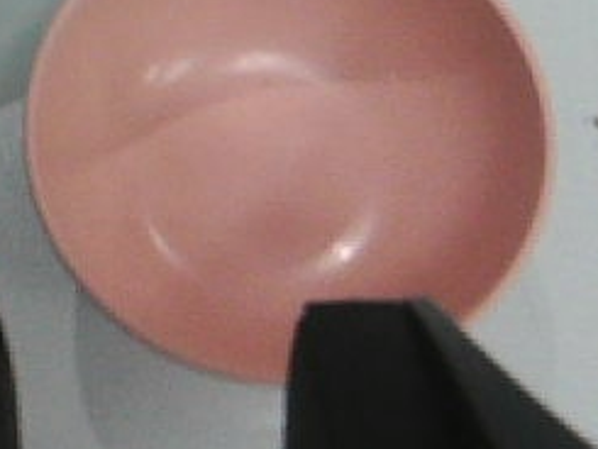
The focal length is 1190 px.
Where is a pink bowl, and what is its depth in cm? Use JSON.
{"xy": [289, 108], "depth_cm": 35.3}
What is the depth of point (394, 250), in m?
0.333
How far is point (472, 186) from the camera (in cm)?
32.8
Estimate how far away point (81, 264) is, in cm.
29.4
